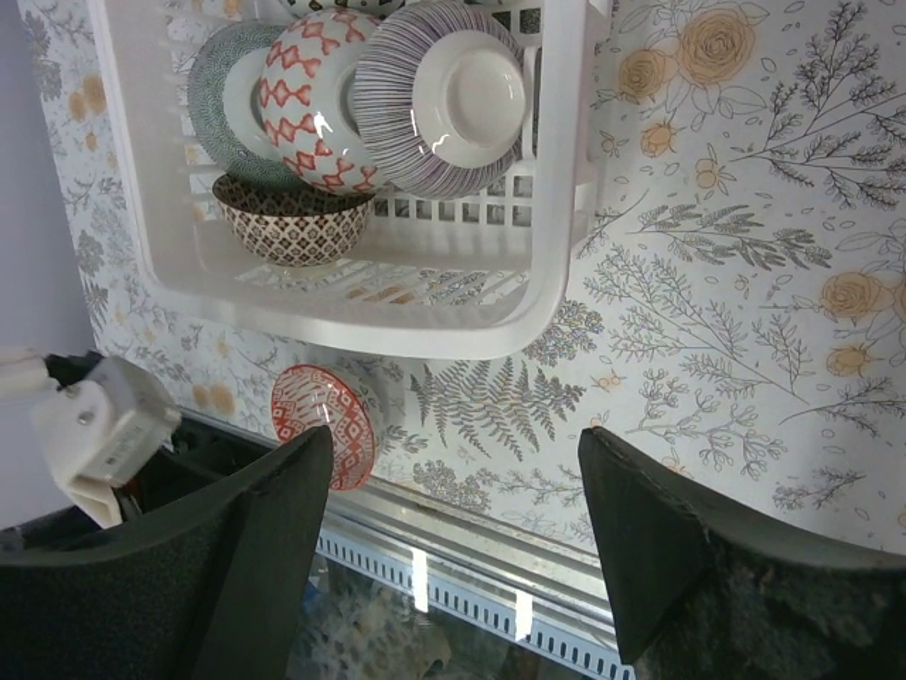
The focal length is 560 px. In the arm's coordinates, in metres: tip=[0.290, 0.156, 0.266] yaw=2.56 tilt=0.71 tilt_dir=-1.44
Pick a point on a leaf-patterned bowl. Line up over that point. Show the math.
Leaf-patterned bowl: at (306, 227)
Going straight down, the gripper lands at: (654, 253)
Offset right in the picture ≈ -0.200 m
Offset up in the picture ≈ 0.017 m
Picture right, in the arm's axes = (cos(yaw), sin(yaw)) = (cos(2.56), sin(2.56)) = (-0.836, 0.549)
Picture up, in the arm's axes = (-sin(yaw), cos(yaw)) = (-0.549, -0.836)
Move = offset right * picture right + offset up * picture up = -0.200 * (-0.836, 0.549) + 0.017 * (-0.549, -0.836) = (0.158, -0.124) m
Goal = tip + move = (0.290, 0.156) + (0.158, -0.124) = (0.448, 0.032) m
Distance to move = sqrt(0.158^2 + (-0.124)^2) = 0.201 m
Lined up before moving (within 0.02 m)? 0.201 >= 0.02, so no
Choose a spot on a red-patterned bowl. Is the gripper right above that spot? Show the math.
Red-patterned bowl: at (309, 395)
Going straight down, the gripper lands at: (654, 253)
Offset right in the picture ≈ -0.294 m
Offset up in the picture ≈ -0.159 m
Picture right, in the arm's axes = (cos(yaw), sin(yaw)) = (cos(2.56), sin(2.56)) = (-0.836, 0.549)
Picture up, in the arm's axes = (-sin(yaw), cos(yaw)) = (-0.549, -0.836)
Move = offset right * picture right + offset up * picture up = -0.294 * (-0.836, 0.549) + (-0.159) * (-0.549, -0.836) = (0.333, -0.028) m
Goal = tip + move = (0.290, 0.156) + (0.333, -0.028) = (0.623, 0.128) m
Distance to move = sqrt(0.333^2 + (-0.028)^2) = 0.334 m
Lined up (within 0.02 m)? 0.334 >= 0.02, so no
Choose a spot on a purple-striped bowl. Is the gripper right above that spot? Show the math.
Purple-striped bowl: at (411, 31)
Going straight down, the gripper lands at: (654, 253)
Offset right in the picture ≈ -0.119 m
Offset up in the picture ≈ 0.125 m
Picture right, in the arm's axes = (cos(yaw), sin(yaw)) = (cos(2.56), sin(2.56)) = (-0.836, 0.549)
Picture up, in the arm's axes = (-sin(yaw), cos(yaw)) = (-0.549, -0.836)
Move = offset right * picture right + offset up * picture up = -0.119 * (-0.836, 0.549) + 0.125 * (-0.549, -0.836) = (0.031, -0.170) m
Goal = tip + move = (0.290, 0.156) + (0.031, -0.170) = (0.321, -0.014) m
Distance to move = sqrt(0.031^2 + (-0.170)^2) = 0.173 m
Lined up (within 0.02 m)? 0.173 >= 0.02, so no
